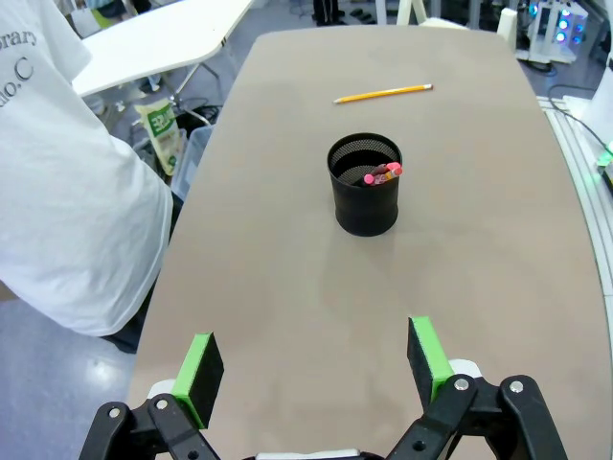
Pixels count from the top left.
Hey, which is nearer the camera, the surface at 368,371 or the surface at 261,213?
surface at 368,371
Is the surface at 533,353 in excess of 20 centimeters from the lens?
yes
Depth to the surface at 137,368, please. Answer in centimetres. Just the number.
39.3
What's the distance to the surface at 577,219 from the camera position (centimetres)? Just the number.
38.8
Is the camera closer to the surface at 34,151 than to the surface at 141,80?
yes
